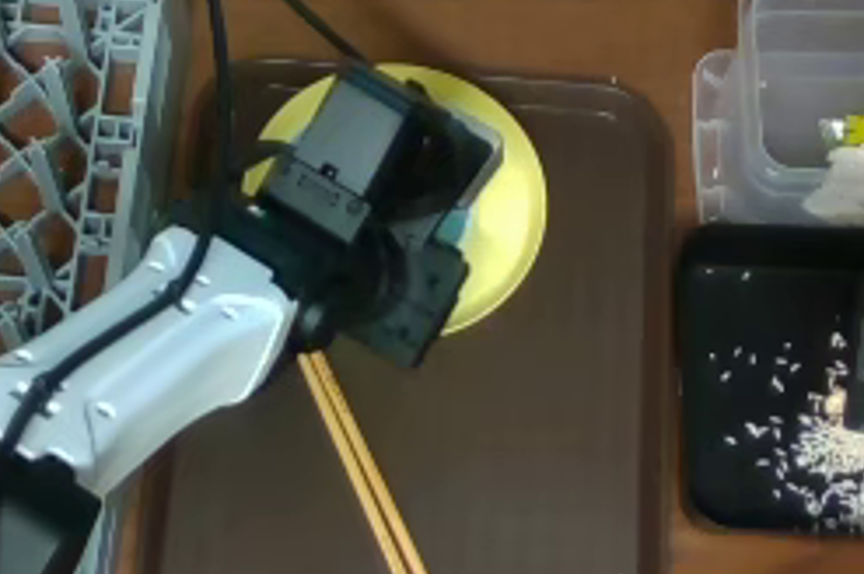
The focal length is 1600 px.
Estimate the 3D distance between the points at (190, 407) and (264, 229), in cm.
9.4
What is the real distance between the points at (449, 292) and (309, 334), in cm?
16.4
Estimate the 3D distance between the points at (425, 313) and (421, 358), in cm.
2.3
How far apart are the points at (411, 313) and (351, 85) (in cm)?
16.0
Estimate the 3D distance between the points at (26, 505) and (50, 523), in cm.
0.9
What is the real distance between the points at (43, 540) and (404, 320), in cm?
38.2
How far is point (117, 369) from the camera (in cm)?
55.0
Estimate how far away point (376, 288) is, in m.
0.774
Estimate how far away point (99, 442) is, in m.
0.521
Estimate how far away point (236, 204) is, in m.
0.670
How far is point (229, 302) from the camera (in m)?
0.612
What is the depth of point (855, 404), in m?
0.677
